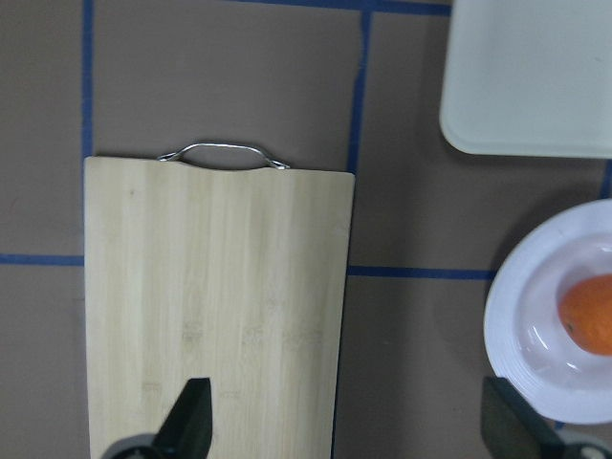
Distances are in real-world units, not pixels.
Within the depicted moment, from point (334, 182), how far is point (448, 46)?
0.523 ft

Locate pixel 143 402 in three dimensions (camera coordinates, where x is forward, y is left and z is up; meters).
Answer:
(0.437, 0.164, -0.172)

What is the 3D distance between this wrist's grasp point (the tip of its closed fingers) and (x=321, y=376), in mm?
299

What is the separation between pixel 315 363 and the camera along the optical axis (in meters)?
0.44

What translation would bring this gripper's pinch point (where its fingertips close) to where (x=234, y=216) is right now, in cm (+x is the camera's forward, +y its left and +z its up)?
(24.9, 8.2, 7.0)

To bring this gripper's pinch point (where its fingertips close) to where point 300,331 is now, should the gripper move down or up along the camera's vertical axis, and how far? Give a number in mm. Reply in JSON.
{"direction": "down", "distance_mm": 42}

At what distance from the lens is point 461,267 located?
0.44m

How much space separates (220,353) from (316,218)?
0.534 ft

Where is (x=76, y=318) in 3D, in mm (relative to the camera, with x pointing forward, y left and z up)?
(425, 224, -87)

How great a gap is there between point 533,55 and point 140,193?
0.38 m

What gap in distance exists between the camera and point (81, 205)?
40.4 cm

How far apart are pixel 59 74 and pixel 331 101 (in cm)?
23.9

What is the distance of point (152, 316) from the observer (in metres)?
0.42

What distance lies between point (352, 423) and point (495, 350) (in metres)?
0.17

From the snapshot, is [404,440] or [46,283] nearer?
[46,283]

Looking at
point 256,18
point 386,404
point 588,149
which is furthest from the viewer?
point 386,404

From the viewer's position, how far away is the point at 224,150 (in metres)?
0.40

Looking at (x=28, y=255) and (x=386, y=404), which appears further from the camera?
(x=386, y=404)

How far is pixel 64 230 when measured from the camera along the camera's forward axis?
408mm

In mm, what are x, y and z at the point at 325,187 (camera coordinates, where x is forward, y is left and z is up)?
(410, -14, 38)

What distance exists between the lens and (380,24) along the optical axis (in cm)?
39.1

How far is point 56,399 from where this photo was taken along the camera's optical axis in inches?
17.38

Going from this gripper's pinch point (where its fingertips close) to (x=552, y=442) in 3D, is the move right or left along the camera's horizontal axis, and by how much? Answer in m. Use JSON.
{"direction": "right", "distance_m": 0.049}

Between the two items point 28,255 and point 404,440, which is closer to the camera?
point 28,255

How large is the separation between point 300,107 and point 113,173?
17.8cm

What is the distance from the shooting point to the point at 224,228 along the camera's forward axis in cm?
41.0

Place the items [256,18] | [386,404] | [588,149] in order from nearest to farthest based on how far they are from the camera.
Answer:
1. [256,18]
2. [588,149]
3. [386,404]
